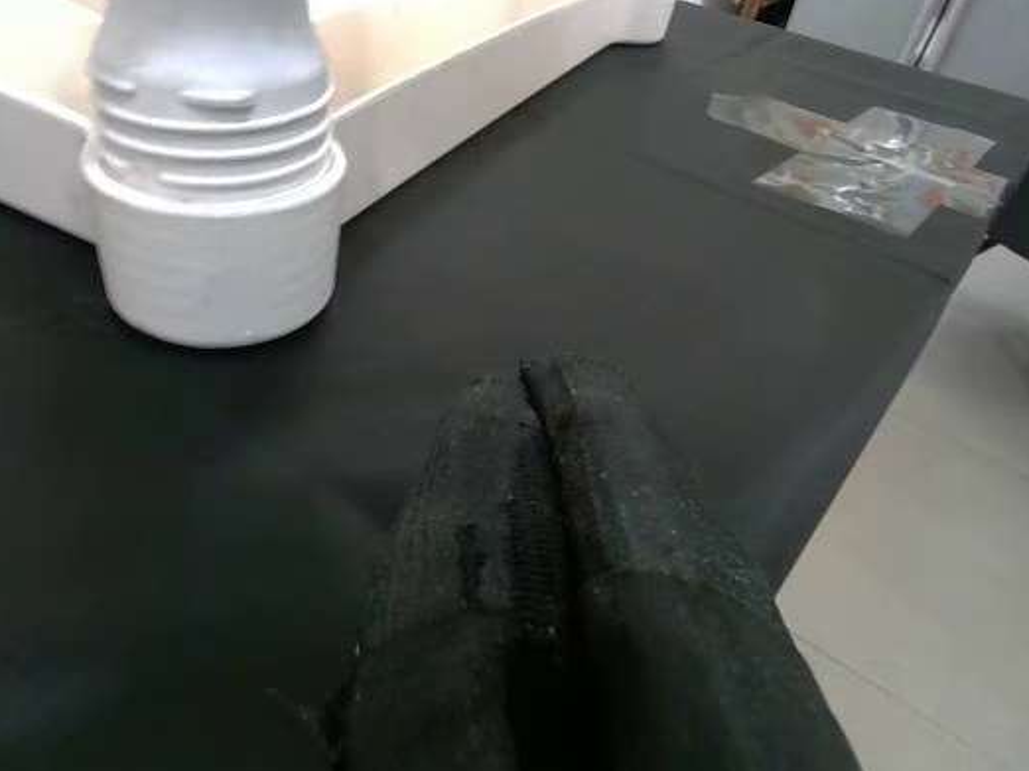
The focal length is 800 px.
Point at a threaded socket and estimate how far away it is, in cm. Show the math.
Pixel: (221, 275)
Edges: (95, 240), (337, 246)
Size in pixels = sqrt((337 - 95)^2 + (246 - 240)^2) = 242 px
Physical size: about 6.3 cm
Distance from the camera = focal length * physical size / size in pixels = 800 * 6.3 / 242 = 20.8 cm
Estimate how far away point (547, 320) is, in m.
0.26
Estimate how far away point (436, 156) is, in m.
0.34
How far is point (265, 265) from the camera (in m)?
0.21
